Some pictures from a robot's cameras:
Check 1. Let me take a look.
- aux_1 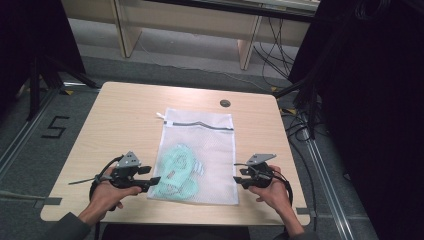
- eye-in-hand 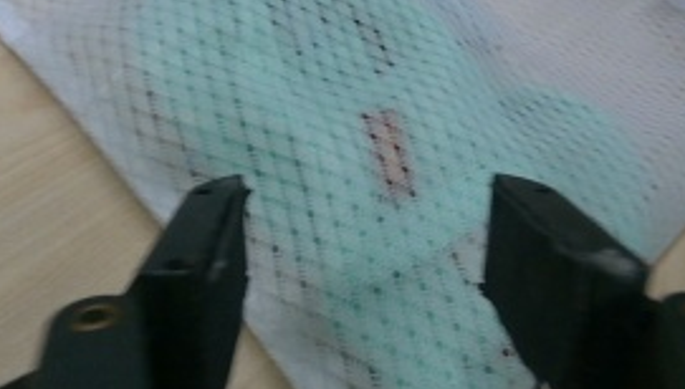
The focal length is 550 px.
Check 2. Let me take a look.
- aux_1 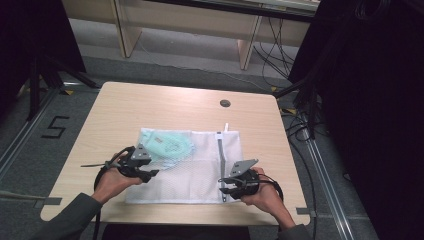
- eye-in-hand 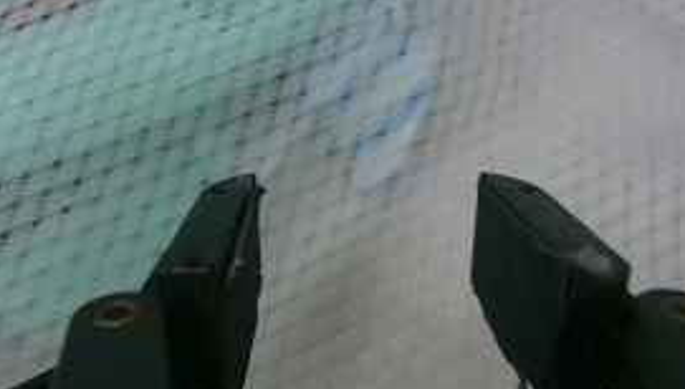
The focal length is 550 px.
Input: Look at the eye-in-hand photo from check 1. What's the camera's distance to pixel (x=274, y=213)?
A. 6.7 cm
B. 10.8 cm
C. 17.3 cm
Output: C. 17.3 cm
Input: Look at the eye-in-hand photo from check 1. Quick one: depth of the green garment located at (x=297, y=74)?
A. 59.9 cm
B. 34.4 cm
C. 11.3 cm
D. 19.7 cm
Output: D. 19.7 cm
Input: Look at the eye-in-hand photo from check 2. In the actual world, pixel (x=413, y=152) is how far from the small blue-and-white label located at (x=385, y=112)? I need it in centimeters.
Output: 1.5 cm
